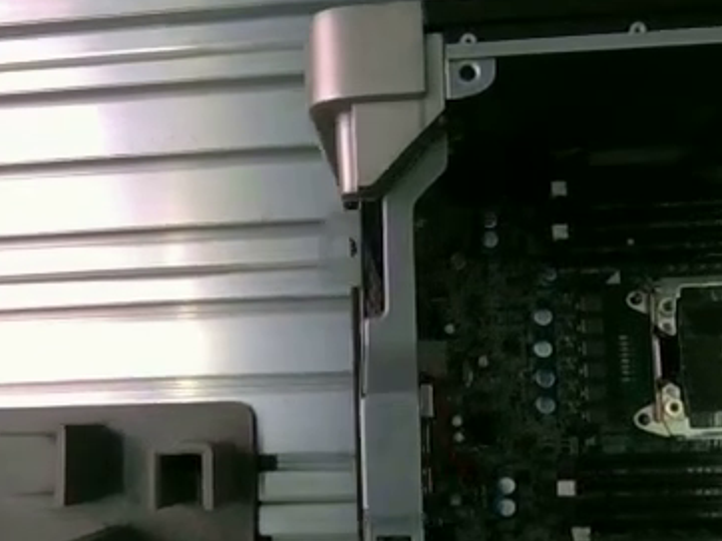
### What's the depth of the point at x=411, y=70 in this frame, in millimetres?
239 millimetres.

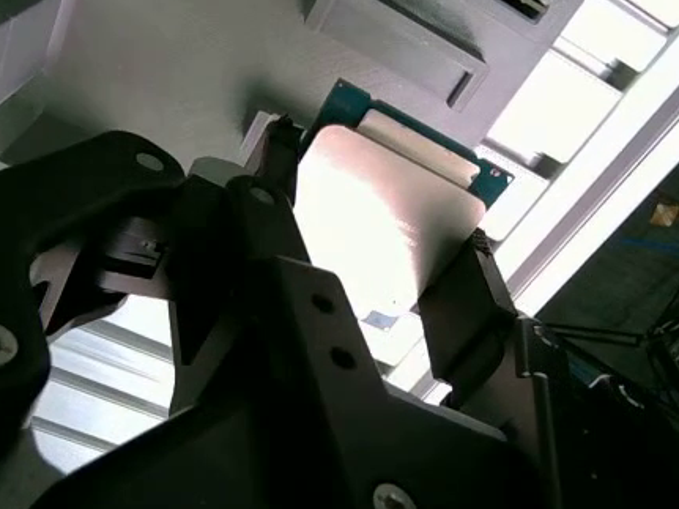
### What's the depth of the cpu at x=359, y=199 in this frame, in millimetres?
139 millimetres.

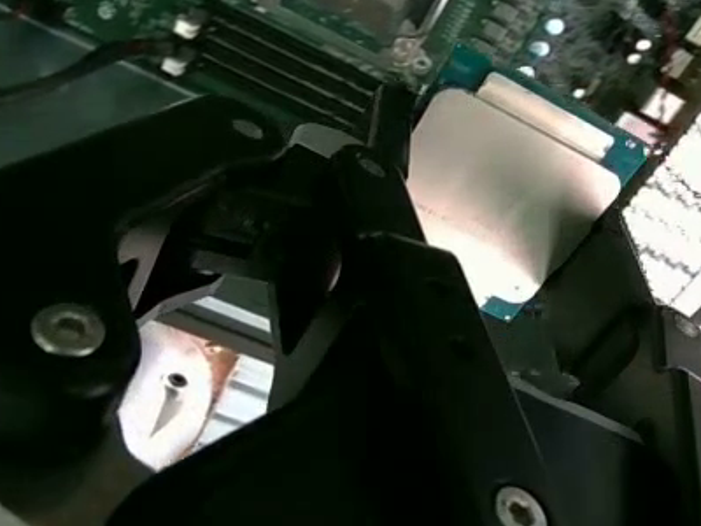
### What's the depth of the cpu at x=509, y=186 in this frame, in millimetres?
139 millimetres.

